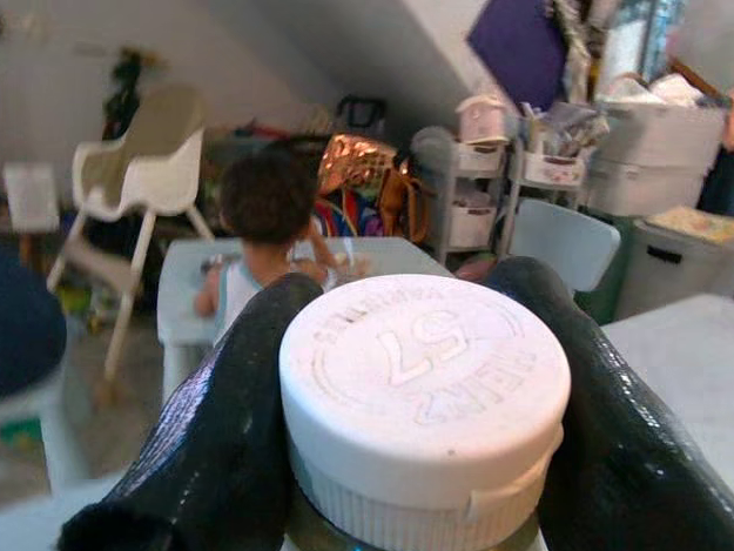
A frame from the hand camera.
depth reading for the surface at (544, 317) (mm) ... 72
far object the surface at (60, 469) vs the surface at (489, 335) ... surface at (60, 469)
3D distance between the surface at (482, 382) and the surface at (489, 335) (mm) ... 8
